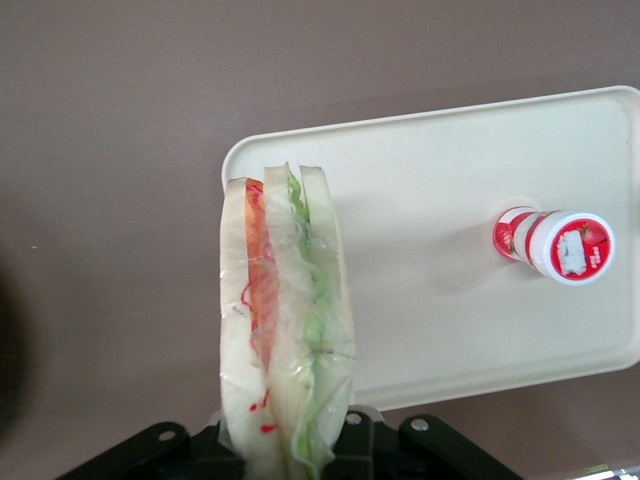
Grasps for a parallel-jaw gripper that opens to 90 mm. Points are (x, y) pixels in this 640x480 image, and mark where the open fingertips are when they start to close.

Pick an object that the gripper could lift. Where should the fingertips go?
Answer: [[541, 288], [569, 197]]

